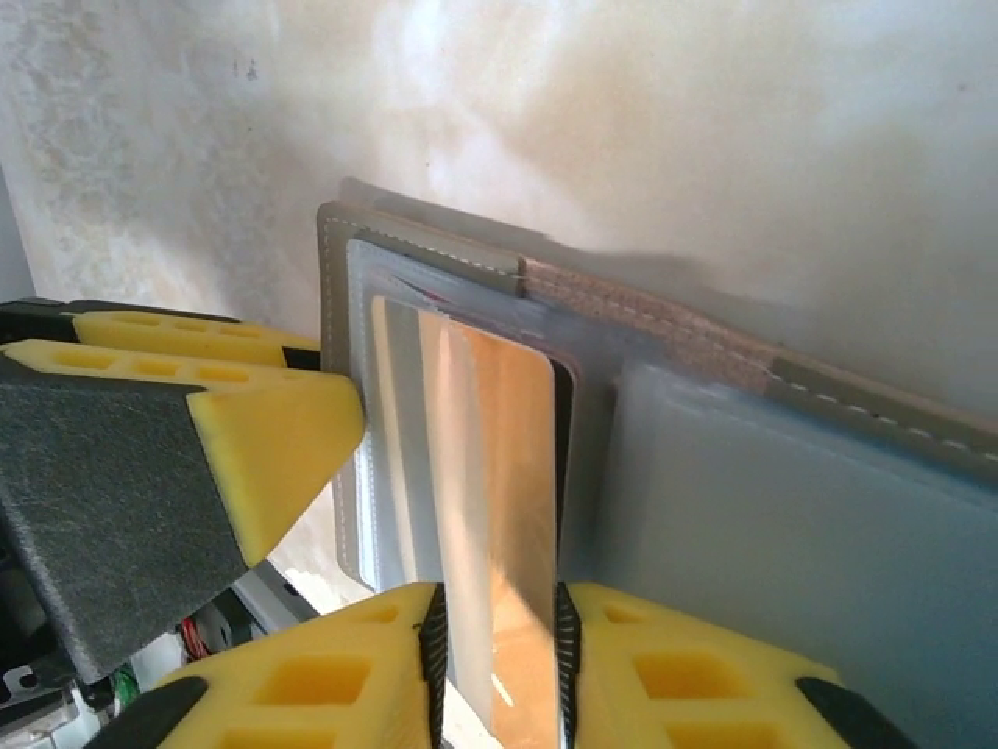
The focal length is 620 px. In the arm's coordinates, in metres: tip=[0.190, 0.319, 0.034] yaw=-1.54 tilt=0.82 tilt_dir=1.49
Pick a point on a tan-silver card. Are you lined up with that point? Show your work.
Tan-silver card: pixel (491, 470)
Spot straight below the gripper: (583, 559)
Error right in the image ~ -0.019 m
Error up in the image ~ 0.012 m
Image right, in the arm's axes = (cos(yaw), sin(yaw)) = (cos(-1.54), sin(-1.54)) = (0.031, -1.000)
Image up, in the arm's axes = (-sin(yaw), cos(yaw)) = (1.000, 0.031)
Move = error right * image right + error up * image up = -0.019 * (0.031, -1.000) + 0.012 * (1.000, 0.031) = (0.011, 0.019) m
Goal = tip + move = (0.190, 0.319) + (0.011, 0.019) = (0.201, 0.338) m
Distance to move = sqrt(0.011**2 + 0.019**2) = 0.022 m
Lined up (within 0.02 m)? 0.022 >= 0.02, so no
